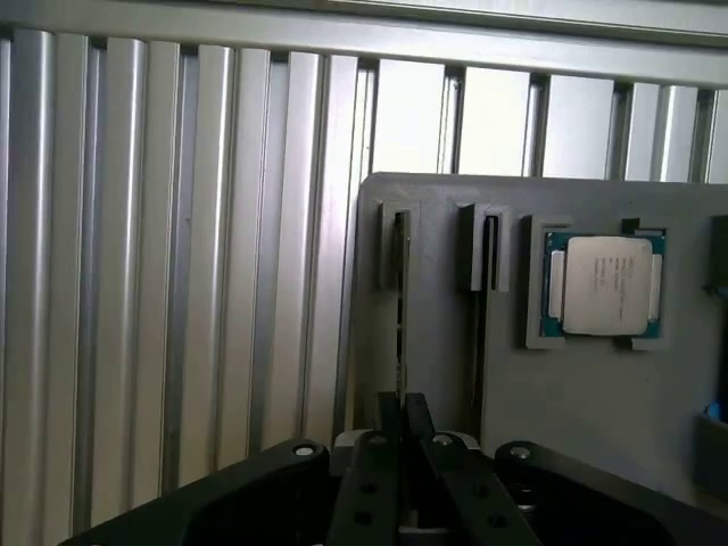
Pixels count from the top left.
**Estimate depth: the spot at (602, 375). Answer in centimetres. Leave out the unit.**
20.6

**Depth to the spot at (54, 48), please. Answer in centimetres. Leave out the unit.**
19.7

**how far is the processor seen at (602, 284) from the spot at (684, 32) in real life
Answer in centimetres. Leave out the unit.**
12.6

**Report the depth value at the processor seen at (602, 284). Answer in centimetres. Leave out the unit.**
19.0

**What's the depth of the spot at (684, 32) in this frame? Answer in centimetres. Leave out the unit.**
20.5

**Distance of the spot at (264, 289) from the lens? Answer in centimetres. Leave out the unit.**
20.6

**Let me know the depth of the spot at (354, 347). Answer in centimetres. Leave out the unit.**
20.7

